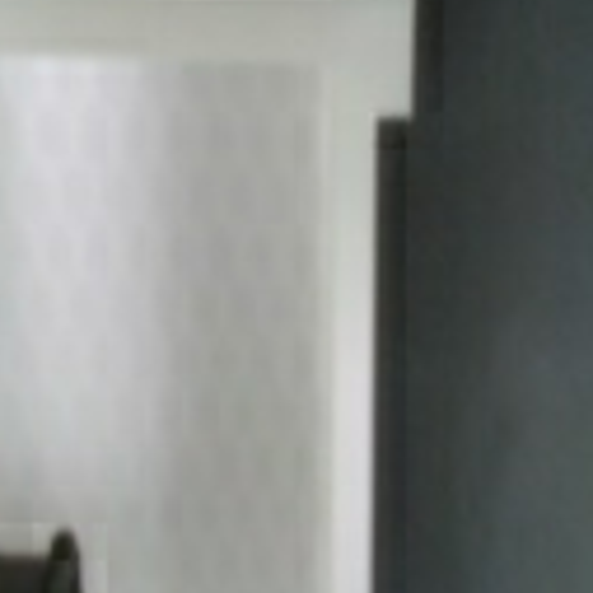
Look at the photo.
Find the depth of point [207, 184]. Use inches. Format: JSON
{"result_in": 4.9}

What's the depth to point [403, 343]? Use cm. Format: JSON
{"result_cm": 13.0}

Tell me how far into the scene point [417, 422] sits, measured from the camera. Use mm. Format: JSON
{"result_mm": 133}

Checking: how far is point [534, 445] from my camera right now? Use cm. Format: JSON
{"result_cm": 13.4}

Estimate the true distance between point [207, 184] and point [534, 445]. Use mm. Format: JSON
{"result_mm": 65}

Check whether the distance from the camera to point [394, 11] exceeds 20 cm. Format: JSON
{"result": false}

